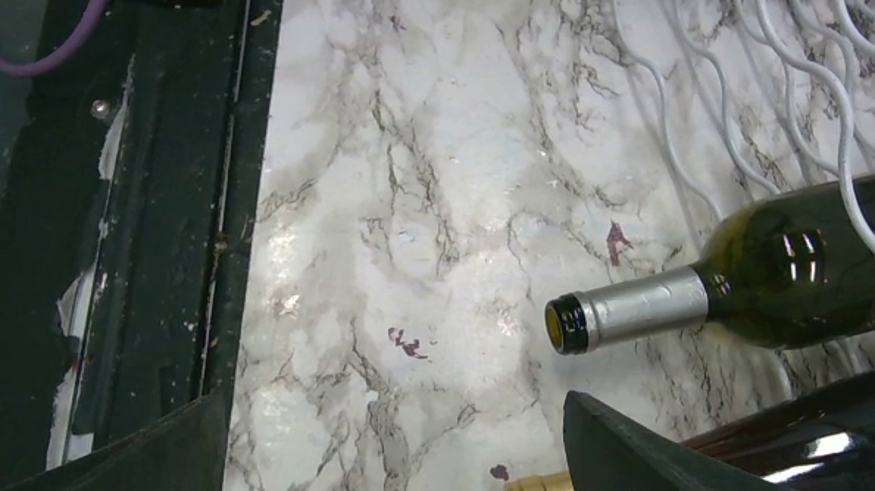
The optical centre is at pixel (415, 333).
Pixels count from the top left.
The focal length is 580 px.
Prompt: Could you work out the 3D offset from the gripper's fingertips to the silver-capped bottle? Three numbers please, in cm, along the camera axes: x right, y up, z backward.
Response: (15.4, 4.0, -11.0)

